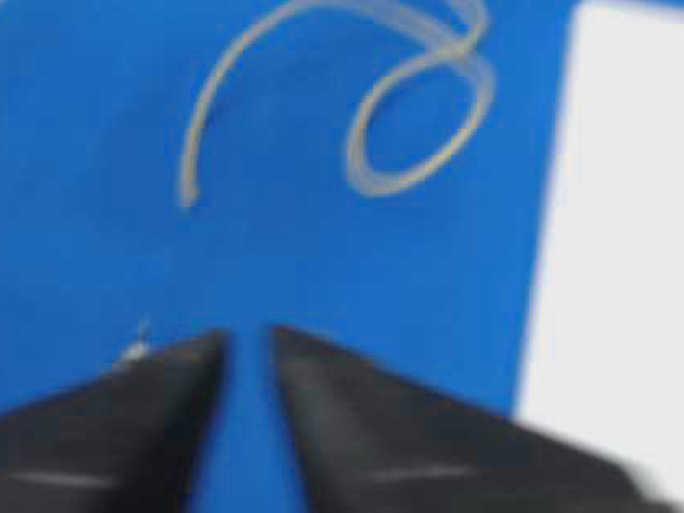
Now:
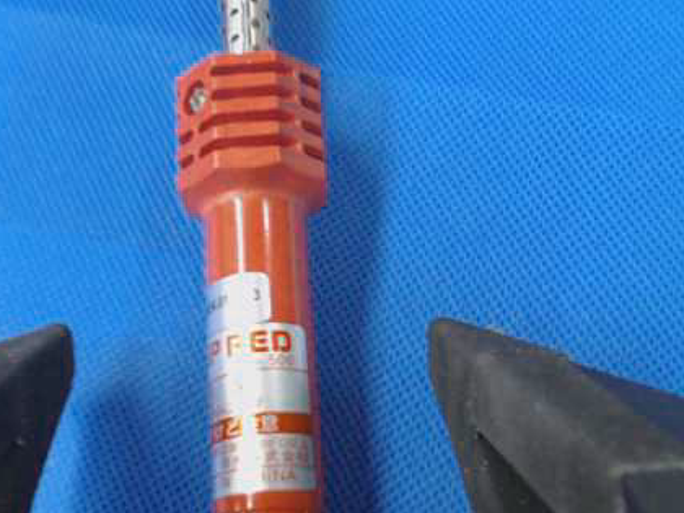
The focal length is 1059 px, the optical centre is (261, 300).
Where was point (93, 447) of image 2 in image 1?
out of view
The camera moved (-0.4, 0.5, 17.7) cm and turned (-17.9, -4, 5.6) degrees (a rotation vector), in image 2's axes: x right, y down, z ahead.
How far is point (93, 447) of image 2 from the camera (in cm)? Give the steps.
In image 1: out of view, so can't triangulate
Depth by eye ≈ 16.4 cm
